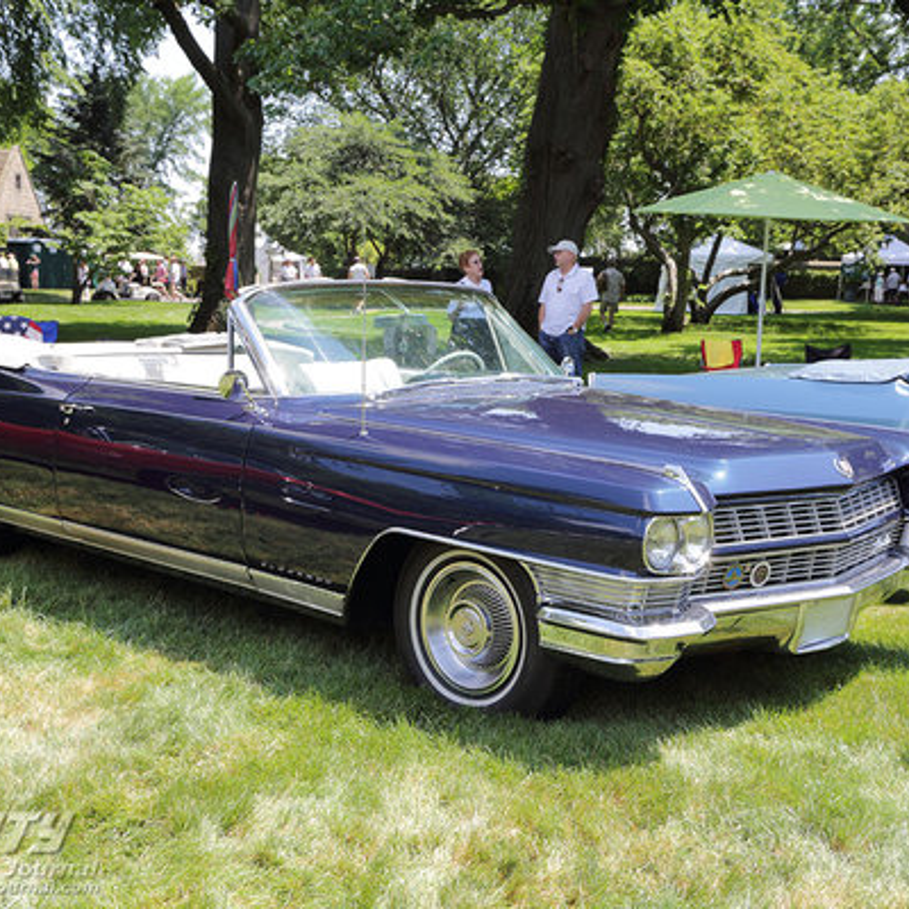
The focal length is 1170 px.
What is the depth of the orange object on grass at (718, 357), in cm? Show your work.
Opposite edges: (700, 355), (743, 355)
True size ≈ 33.9 cm
Apparent size = 743 − 700 = 43 px
Depth = focal length × true size ÷ apparent size = 1170 × 33.9 ÷ 43 = 922.4 cm
